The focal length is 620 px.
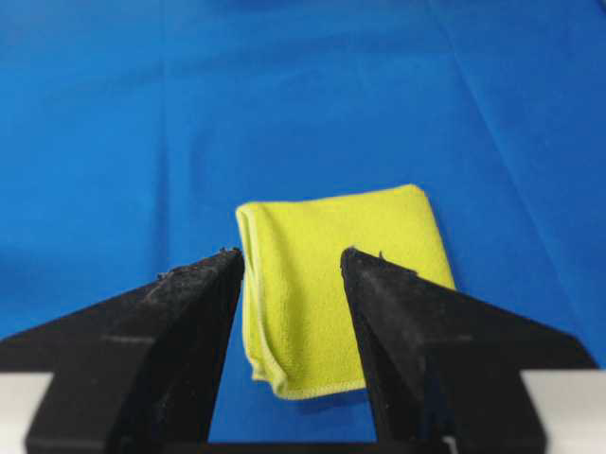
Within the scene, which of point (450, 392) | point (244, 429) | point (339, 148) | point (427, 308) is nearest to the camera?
point (450, 392)

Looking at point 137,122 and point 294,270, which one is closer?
point 294,270

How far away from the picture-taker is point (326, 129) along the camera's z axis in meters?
0.523

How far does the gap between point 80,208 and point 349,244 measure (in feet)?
0.711

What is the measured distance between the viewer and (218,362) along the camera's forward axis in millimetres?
131

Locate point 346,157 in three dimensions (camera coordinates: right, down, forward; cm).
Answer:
(3.8, -6.4, 50.0)

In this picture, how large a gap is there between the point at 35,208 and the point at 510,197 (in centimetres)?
36.9

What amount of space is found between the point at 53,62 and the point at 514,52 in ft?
1.462

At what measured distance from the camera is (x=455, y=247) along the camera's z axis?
1.429 ft

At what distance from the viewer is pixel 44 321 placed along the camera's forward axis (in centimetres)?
42.1

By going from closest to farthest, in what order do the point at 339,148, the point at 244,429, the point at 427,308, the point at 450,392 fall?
the point at 450,392, the point at 427,308, the point at 244,429, the point at 339,148

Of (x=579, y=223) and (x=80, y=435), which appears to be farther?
(x=579, y=223)

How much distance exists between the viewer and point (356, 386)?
1.193 feet

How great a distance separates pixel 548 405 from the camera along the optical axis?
7.7 centimetres

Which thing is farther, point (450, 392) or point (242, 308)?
point (242, 308)

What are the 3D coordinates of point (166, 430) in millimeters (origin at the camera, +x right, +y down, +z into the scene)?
(-25, 36, 114)

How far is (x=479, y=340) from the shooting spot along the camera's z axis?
8.5cm

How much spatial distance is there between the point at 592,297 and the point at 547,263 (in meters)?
0.036

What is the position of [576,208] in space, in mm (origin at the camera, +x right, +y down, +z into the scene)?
(203, -20, 450)

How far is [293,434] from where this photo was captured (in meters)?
0.360

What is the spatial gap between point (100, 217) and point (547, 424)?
1.454 ft

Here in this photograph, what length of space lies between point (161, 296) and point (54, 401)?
33 millimetres

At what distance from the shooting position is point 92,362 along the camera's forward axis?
0.080 meters
